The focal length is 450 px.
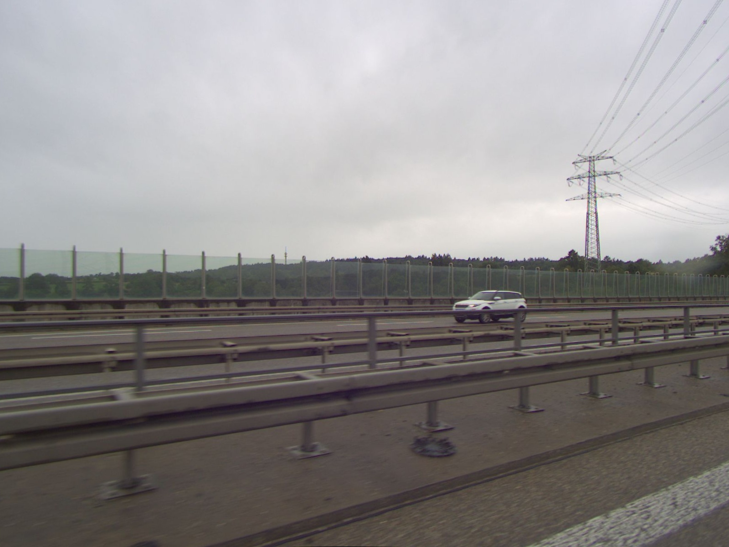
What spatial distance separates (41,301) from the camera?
1992cm

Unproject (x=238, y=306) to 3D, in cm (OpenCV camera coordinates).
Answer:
(-674, 170, 2363)

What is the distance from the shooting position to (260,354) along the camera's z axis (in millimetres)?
5995

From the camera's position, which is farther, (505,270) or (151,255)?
(505,270)

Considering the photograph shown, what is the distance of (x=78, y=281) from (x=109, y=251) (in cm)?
192

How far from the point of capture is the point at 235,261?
986 inches

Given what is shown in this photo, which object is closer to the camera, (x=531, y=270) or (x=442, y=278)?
(x=442, y=278)

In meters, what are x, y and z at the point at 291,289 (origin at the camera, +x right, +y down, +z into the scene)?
(-4.39, 0.91, 26.73)

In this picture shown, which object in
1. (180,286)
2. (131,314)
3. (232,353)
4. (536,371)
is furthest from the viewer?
(180,286)

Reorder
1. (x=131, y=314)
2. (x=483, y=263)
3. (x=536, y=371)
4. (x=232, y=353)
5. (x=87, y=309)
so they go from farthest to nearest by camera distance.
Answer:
1. (x=483, y=263)
2. (x=131, y=314)
3. (x=87, y=309)
4. (x=232, y=353)
5. (x=536, y=371)

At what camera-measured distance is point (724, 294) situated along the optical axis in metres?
59.2

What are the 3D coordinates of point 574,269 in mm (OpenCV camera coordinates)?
(19474, -340, 42495)

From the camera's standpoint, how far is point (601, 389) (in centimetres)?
608

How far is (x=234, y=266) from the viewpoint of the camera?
25.0 metres

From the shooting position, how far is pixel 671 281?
52129mm

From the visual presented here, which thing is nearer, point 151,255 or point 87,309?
point 87,309

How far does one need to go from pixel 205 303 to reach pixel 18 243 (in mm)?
8649

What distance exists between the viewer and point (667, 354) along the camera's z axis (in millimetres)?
6171

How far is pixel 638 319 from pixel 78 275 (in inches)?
886

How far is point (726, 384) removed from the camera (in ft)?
21.6

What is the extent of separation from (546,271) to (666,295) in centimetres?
2129

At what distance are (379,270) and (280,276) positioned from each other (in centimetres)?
723

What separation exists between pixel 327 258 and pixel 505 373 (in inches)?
942
